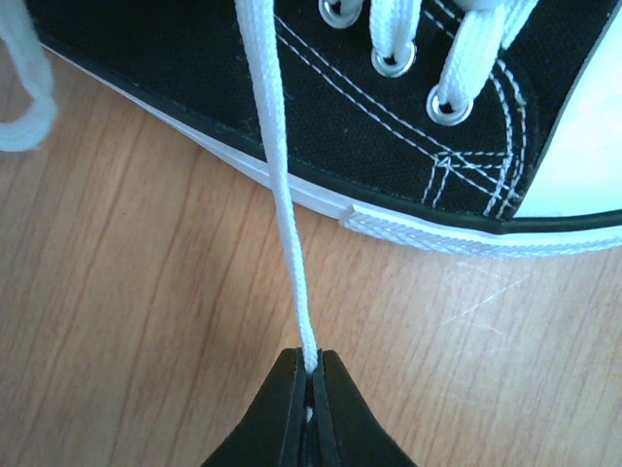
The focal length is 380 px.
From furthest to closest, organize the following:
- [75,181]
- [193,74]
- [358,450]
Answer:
[75,181]
[193,74]
[358,450]

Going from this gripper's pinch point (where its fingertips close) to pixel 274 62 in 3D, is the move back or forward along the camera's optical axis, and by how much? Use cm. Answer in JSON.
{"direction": "back", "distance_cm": 2.6}

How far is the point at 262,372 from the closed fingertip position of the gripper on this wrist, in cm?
2.6

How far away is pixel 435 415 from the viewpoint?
0.396 feet

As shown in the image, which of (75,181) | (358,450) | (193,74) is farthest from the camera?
(75,181)

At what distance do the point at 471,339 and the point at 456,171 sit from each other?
6.2cm

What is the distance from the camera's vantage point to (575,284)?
0.12 meters

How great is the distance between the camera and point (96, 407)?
11.2 cm

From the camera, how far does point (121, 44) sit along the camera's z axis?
0.09 meters

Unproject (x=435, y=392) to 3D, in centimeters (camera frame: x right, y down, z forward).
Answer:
(4.1, 5.0, 12.0)

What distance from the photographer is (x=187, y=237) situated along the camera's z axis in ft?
0.36

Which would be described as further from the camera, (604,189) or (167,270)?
(167,270)

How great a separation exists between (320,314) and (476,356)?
2.07 inches

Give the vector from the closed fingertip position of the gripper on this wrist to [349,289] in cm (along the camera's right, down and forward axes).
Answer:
(1.2, -1.8, 2.0)

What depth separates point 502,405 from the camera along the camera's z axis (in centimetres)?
12.2

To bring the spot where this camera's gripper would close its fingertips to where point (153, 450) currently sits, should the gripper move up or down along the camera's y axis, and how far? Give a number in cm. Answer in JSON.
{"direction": "down", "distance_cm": 3.1}

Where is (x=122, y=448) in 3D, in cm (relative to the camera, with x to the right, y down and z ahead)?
(-5.6, 6.4, 11.3)

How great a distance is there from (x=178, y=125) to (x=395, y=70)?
0.175 ft

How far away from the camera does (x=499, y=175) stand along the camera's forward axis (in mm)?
83

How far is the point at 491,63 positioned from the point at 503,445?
0.12 metres

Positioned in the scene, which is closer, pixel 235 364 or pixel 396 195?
pixel 396 195

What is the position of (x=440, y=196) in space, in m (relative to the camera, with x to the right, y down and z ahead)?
(0.031, -0.009, 0.087)

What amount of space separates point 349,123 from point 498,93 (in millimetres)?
32

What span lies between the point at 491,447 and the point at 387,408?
0.125ft

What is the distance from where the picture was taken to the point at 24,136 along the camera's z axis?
10.5 cm

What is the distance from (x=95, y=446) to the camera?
0.11 metres

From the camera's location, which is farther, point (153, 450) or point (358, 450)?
point (153, 450)
